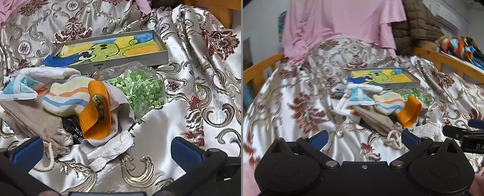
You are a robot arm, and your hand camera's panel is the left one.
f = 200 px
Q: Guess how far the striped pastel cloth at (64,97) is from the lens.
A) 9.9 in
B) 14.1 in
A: B
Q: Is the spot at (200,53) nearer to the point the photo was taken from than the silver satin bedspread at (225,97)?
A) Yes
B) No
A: B
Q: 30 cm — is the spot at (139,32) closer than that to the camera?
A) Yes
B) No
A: B
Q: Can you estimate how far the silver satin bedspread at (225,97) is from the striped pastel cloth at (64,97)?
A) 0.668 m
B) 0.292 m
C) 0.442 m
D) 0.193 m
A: B
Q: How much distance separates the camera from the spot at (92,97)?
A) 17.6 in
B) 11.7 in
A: B
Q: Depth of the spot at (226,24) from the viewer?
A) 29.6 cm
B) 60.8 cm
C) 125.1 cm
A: B
